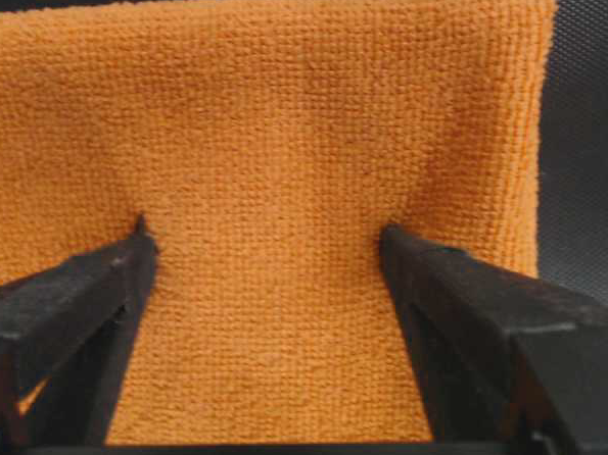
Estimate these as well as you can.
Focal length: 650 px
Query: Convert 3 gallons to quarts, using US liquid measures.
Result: 12 quarts
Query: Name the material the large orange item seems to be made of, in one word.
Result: Fabric
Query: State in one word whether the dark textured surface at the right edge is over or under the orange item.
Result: Under
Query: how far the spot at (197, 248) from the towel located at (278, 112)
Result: approx. 39 mm
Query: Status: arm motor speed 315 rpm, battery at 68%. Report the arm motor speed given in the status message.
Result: 315 rpm
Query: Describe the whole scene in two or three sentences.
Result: An orange cloth with a woven, slightly fuzzy texture fills most of the view, lying over a dark surface. Two dark gripper fingers reach in from the lower left and lower right, with their tips over the cloth.
